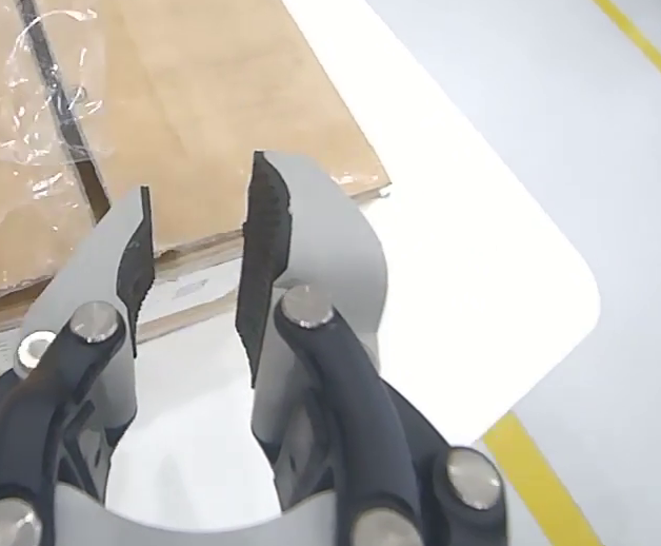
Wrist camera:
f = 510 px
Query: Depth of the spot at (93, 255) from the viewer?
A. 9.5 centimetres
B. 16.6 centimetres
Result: A
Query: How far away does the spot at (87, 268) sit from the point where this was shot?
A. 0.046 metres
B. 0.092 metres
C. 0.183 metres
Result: B
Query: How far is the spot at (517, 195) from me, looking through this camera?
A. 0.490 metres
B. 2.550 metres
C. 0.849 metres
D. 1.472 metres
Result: A
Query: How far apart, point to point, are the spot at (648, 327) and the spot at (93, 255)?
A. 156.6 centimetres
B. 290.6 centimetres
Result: A
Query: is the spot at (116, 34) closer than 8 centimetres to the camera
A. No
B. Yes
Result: A
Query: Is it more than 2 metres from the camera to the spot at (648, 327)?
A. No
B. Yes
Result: A
